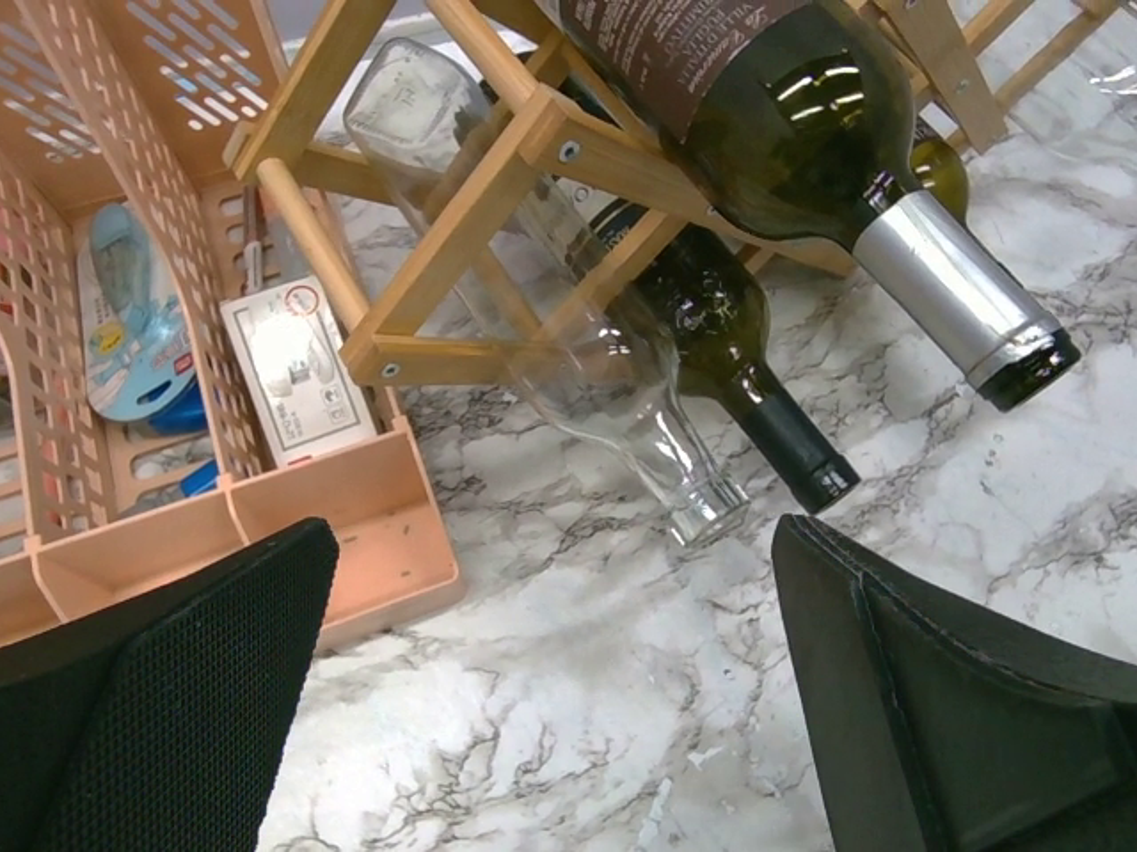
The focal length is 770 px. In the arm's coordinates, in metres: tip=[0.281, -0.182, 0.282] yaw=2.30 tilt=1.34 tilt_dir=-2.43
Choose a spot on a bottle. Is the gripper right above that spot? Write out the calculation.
Bottle: at (763, 80)
Spot straight below the gripper: (539, 712)
Gap right in the picture ≈ 0.062 m
Gap up in the picture ≈ 0.152 m
Picture right, in the arm's axes = (cos(yaw), sin(yaw)) = (cos(2.30), sin(2.30)) = (-0.666, 0.746)
Picture up, in the arm's axes = (-sin(yaw), cos(yaw)) = (-0.746, -0.666)
Move = gap right * picture right + gap up * picture up = 0.062 * (-0.666, 0.746) + 0.152 * (-0.746, -0.666) = (-0.155, -0.055) m
Goal = tip + move = (0.281, -0.182) + (-0.155, -0.055) = (0.126, -0.237) m
Length of the move = sqrt((-0.155)^2 + (-0.055)^2) = 0.164 m
Lined up (within 0.02 m)? 0.164 >= 0.02, so no
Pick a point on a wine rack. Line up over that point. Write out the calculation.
Wine rack: at (553, 141)
Spot straight below the gripper: (539, 712)
Gap right in the picture ≈ -0.001 m
Gap up in the picture ≈ 0.138 m
Picture right, in the arm's axes = (cos(yaw), sin(yaw)) = (cos(2.30), sin(2.30)) = (-0.666, 0.746)
Picture up, in the arm's axes = (-sin(yaw), cos(yaw)) = (-0.746, -0.666)
Move = gap right * picture right + gap up * picture up = -0.001 * (-0.666, 0.746) + 0.138 * (-0.746, -0.666) = (-0.102, -0.093) m
Goal = tip + move = (0.281, -0.182) + (-0.102, -0.093) = (0.179, -0.275) m
Length of the move = sqrt((-0.102)^2 + (-0.093)^2) = 0.138 m
Lined up before moving (within 0.02 m)? 0.138 >= 0.02, so no
